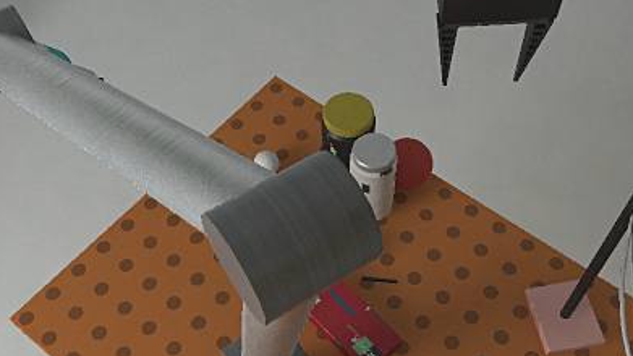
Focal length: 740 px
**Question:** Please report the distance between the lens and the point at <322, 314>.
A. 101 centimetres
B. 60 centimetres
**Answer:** A

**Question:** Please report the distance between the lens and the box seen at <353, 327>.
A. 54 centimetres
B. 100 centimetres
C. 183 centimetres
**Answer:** B

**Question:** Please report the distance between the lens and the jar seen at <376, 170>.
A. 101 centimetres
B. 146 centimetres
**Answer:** A

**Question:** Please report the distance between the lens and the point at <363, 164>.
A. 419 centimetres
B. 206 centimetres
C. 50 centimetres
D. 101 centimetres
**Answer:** D

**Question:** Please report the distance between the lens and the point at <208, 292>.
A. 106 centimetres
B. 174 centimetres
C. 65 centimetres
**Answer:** A

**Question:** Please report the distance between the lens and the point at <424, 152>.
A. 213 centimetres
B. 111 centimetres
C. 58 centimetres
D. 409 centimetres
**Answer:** B

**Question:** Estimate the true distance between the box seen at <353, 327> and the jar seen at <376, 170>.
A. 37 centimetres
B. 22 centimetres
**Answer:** B

